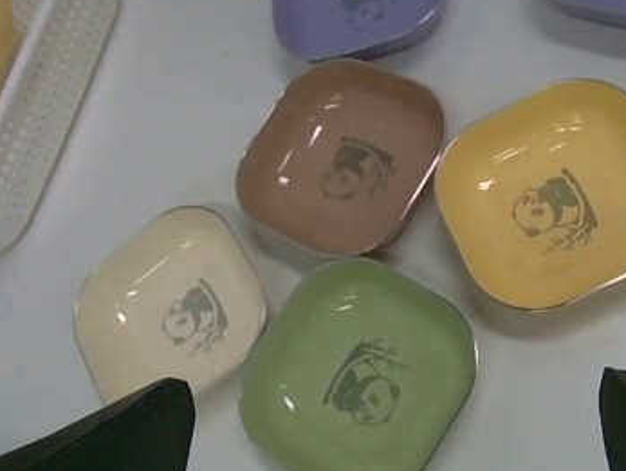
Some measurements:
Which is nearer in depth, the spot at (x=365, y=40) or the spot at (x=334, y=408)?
The spot at (x=334, y=408).

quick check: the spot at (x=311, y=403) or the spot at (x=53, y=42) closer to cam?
The spot at (x=311, y=403).

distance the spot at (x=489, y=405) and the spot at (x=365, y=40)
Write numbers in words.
Twelve inches.

